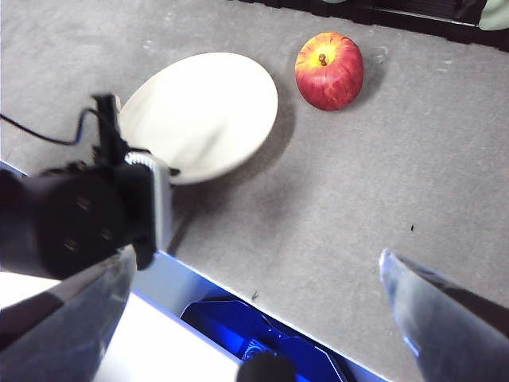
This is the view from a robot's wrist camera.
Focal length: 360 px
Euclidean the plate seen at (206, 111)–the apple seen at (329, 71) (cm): 17.4
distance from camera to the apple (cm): 34.7
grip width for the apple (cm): 6.8
